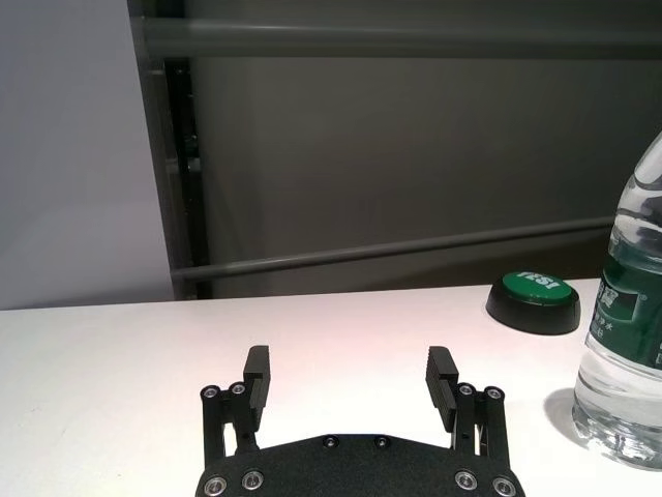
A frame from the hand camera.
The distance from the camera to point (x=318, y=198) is 901 mm.
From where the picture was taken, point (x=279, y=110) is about 823 mm away.
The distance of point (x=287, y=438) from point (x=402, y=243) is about 527 mm.
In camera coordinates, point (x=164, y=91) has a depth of 714 mm.
